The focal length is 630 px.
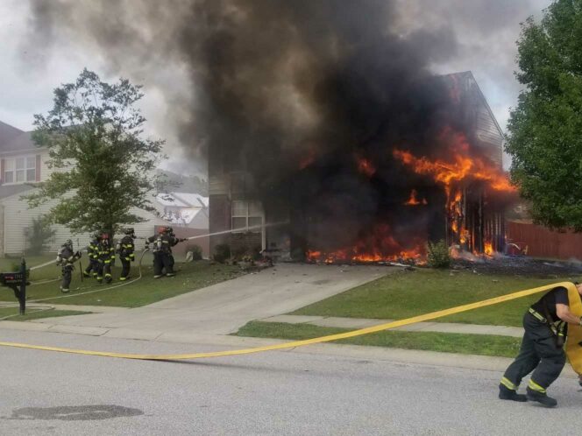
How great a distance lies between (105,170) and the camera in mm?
18092

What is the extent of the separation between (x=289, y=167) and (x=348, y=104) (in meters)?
2.57

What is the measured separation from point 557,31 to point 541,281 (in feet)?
18.4

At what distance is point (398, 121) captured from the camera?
60.6 ft

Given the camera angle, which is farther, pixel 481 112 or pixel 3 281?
pixel 481 112

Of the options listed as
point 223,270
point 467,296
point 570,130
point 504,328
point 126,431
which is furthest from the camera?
point 223,270

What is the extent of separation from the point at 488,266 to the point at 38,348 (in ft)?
39.9

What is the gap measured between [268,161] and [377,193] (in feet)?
11.4

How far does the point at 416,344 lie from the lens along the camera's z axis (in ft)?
27.0

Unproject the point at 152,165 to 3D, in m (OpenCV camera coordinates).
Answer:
(-4.29, -1.64, 19.45)

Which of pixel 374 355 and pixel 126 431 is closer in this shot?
pixel 126 431

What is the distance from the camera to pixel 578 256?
23.3 meters

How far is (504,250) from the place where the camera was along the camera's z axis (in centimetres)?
2310

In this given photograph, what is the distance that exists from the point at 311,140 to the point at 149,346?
10.8m

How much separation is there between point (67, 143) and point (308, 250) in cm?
790

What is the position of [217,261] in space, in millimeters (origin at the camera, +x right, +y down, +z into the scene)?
(-2376, 1408, 20435)

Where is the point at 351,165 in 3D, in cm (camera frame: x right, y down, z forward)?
(181, -155, 1865)

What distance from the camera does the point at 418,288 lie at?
13.8 metres

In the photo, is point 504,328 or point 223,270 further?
point 223,270

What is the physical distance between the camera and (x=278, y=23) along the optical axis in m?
18.2

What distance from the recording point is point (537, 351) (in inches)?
216

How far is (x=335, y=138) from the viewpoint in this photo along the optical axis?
18.7m

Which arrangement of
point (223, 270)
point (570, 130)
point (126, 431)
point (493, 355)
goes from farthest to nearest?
point (223, 270) → point (570, 130) → point (493, 355) → point (126, 431)
